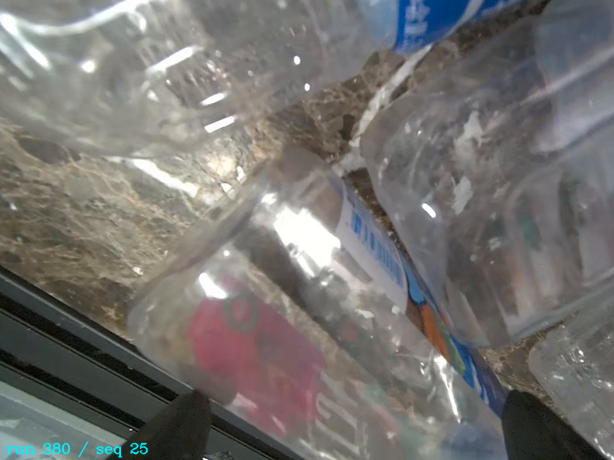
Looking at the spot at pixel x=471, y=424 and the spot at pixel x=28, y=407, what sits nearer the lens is the spot at pixel x=471, y=424.
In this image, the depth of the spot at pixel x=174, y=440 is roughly 0.084 metres.
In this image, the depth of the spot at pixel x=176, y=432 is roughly 0.085 metres.
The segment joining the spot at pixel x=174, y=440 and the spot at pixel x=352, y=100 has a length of 0.108 metres.
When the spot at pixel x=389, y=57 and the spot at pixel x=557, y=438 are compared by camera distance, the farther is the spot at pixel x=389, y=57.
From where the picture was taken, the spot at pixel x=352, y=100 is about 0.110 metres away.
